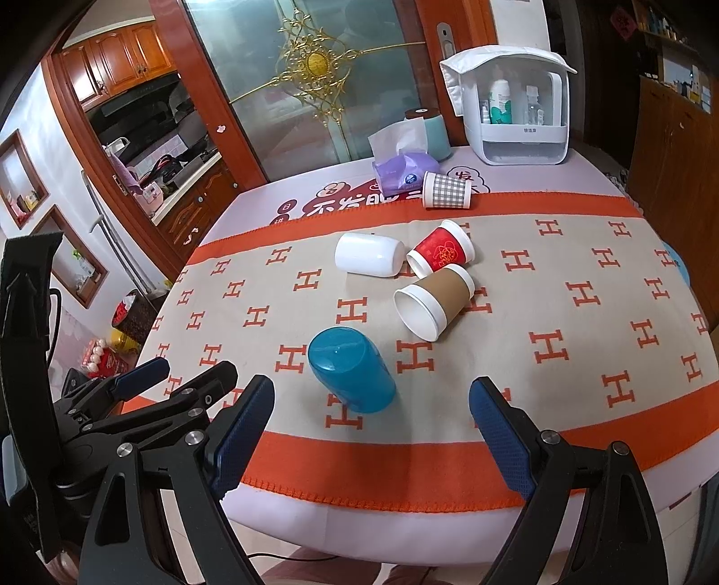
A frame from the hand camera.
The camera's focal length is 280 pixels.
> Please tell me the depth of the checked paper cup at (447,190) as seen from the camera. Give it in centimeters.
Around 46.2 cm.
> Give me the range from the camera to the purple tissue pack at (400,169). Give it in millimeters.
Around 548 mm.
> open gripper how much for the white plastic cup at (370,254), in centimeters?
Around 6.5 cm.
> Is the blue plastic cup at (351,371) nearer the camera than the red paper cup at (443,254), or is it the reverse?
The blue plastic cup.
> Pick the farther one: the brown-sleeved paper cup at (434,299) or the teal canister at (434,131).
The teal canister.
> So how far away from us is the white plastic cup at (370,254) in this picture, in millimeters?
Around 408 mm.
